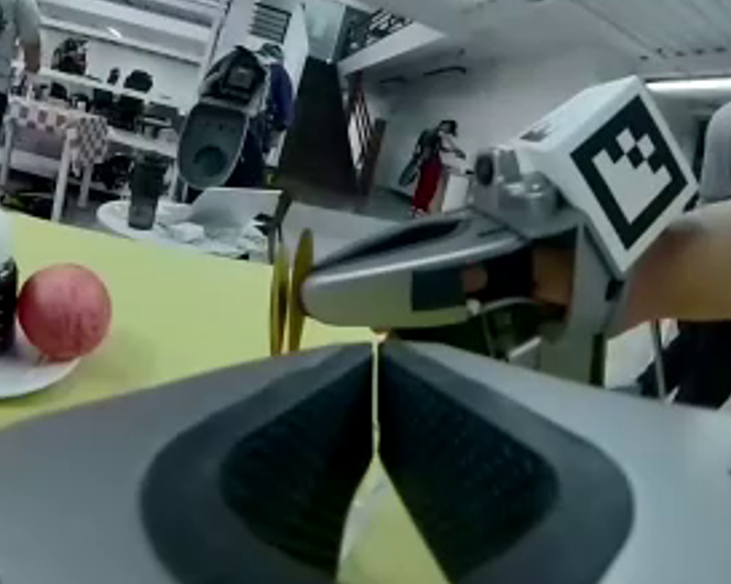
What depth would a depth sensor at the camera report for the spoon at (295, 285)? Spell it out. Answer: nineteen centimetres
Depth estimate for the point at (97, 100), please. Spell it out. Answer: three hundred thirty-two centimetres
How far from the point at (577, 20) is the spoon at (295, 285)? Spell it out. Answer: three hundred seventy-three centimetres
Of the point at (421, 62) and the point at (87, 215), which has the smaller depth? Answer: the point at (87, 215)
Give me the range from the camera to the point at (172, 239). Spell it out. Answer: ninety-four centimetres
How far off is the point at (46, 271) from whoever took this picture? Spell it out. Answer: twenty-seven centimetres
